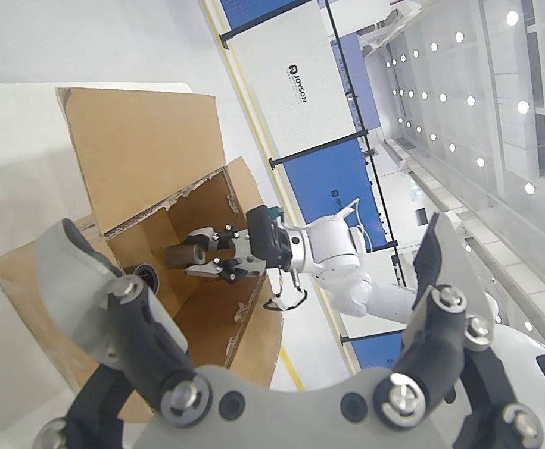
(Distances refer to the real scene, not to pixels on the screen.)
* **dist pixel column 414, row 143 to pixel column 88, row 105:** 28.3 feet
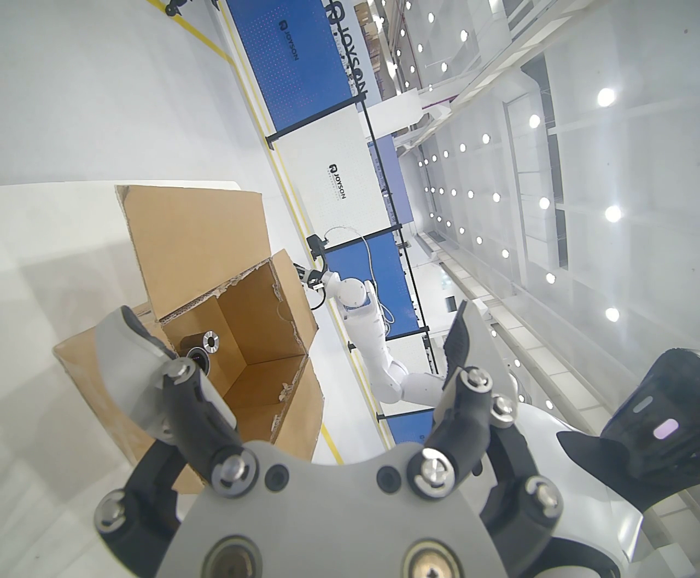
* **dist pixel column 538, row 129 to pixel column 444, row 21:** 10.6 feet
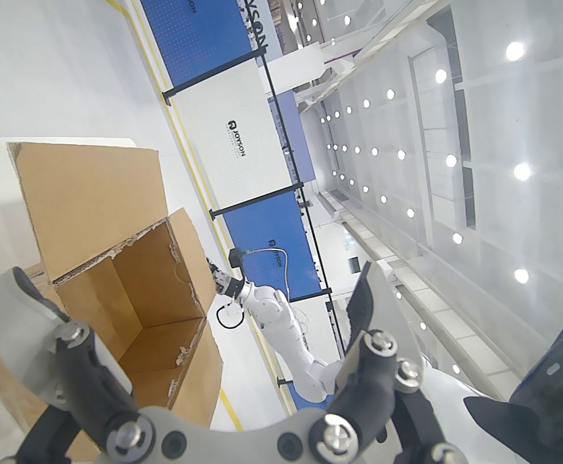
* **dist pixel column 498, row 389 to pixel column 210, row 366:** 19.1 feet
